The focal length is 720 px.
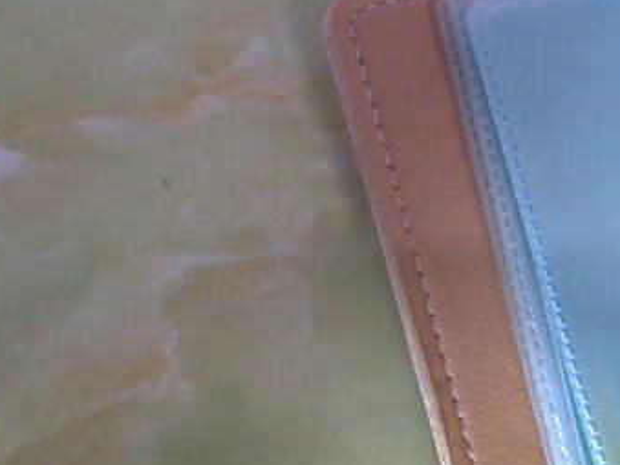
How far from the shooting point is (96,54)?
0.330 ft

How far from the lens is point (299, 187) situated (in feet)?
0.34

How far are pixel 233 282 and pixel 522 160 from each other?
0.140 feet

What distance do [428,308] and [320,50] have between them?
4.0 cm

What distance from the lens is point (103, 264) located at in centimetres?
10.0

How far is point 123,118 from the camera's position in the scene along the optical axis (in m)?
0.10

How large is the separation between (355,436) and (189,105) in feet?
0.17

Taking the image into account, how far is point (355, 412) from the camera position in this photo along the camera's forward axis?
0.339 feet

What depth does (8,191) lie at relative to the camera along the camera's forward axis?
99 millimetres

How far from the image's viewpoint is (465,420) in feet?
0.34

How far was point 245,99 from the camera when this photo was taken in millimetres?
103

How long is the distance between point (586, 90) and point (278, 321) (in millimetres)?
52

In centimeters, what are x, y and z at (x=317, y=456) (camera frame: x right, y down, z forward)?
(0.1, 3.1, 10.3)

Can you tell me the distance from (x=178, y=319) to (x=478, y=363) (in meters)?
0.04

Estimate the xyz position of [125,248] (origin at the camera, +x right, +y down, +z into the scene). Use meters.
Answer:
(-0.026, 0.002, 0.100)

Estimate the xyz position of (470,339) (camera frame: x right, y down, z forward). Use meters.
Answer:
(0.022, 0.015, 0.103)

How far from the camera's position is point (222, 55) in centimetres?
10.3

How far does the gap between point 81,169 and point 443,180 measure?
0.166 feet
